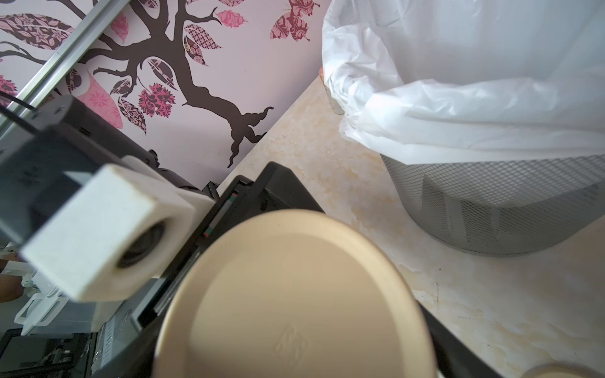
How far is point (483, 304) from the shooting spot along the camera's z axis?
0.865 feet

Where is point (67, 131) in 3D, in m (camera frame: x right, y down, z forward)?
(-0.071, -0.014, 0.066)

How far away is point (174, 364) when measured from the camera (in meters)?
0.07

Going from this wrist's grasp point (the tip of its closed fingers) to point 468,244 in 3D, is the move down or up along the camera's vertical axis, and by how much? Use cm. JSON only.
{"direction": "down", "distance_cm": 2.7}

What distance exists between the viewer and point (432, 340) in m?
0.07

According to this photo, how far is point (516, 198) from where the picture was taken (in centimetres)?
17.5

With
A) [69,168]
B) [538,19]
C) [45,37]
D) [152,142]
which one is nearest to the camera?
[69,168]

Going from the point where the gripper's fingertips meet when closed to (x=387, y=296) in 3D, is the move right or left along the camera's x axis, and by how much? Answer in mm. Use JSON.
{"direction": "right", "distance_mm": 30}

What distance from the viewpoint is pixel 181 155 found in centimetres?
65.7

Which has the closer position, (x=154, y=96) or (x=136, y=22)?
(x=136, y=22)

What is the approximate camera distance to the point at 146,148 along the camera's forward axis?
59.9 cm

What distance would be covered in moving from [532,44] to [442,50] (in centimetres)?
7.7

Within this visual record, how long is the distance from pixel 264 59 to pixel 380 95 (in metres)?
0.62

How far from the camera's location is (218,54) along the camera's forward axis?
582mm

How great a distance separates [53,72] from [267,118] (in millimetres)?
507

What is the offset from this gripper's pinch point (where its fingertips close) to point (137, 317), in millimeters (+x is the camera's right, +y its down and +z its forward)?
(-89, 21, 24)

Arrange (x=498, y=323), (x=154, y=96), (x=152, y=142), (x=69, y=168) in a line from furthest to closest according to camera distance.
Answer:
1. (x=152, y=142)
2. (x=154, y=96)
3. (x=498, y=323)
4. (x=69, y=168)

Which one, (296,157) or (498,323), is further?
(296,157)

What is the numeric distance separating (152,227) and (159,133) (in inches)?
25.54

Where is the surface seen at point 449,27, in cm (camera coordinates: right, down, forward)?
(17.8, -16.4, 24.2)

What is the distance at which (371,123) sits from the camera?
0.450 feet

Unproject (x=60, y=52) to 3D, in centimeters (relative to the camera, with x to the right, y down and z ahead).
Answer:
(-46.7, -23.9, 41.9)

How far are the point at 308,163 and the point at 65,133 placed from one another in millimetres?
486

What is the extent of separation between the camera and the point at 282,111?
29.94 inches

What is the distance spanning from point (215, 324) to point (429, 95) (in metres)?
0.13

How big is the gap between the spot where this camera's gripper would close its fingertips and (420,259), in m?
0.30

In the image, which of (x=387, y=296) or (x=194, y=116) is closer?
(x=387, y=296)
